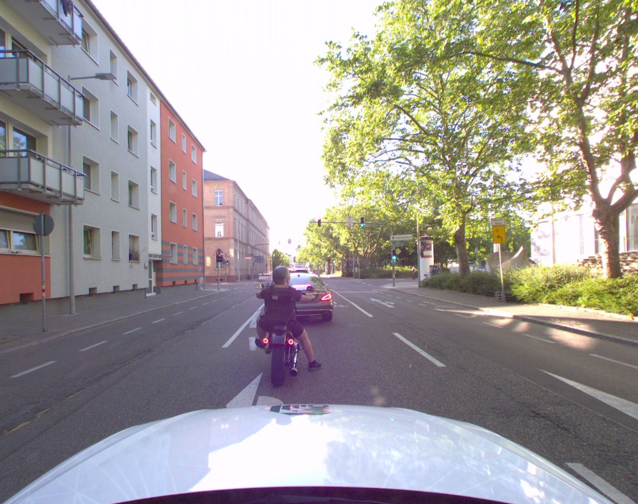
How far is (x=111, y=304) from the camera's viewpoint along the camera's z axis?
51.7 feet

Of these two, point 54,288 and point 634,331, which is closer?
point 634,331

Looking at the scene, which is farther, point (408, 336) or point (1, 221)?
point (1, 221)

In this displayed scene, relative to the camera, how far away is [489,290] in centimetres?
1697

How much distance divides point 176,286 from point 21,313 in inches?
550

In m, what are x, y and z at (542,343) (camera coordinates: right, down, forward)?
(4.50, 1.85, 7.59)

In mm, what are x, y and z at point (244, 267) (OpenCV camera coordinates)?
(-12150, 2506, 56874)

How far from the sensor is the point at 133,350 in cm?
697

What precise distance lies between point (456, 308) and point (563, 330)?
5.09m

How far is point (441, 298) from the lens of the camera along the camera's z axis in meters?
18.1

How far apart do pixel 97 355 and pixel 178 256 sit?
18824 millimetres

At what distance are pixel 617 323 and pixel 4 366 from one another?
13557 mm

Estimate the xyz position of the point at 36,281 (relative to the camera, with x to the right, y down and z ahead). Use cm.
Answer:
(-918, 95, 1098)

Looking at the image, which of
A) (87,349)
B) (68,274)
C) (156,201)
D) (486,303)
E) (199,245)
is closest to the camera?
(87,349)

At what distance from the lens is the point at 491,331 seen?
894 cm

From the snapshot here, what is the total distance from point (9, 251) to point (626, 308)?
17.7m

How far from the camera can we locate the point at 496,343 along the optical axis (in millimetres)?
7515

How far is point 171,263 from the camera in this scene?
23.1 meters

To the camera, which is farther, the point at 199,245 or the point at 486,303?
the point at 199,245

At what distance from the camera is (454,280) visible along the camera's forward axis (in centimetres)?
2123

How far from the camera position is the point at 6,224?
10.3 m

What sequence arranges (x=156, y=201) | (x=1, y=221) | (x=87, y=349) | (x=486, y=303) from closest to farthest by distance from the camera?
(x=87, y=349) < (x=1, y=221) < (x=486, y=303) < (x=156, y=201)

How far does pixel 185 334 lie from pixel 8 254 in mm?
6168
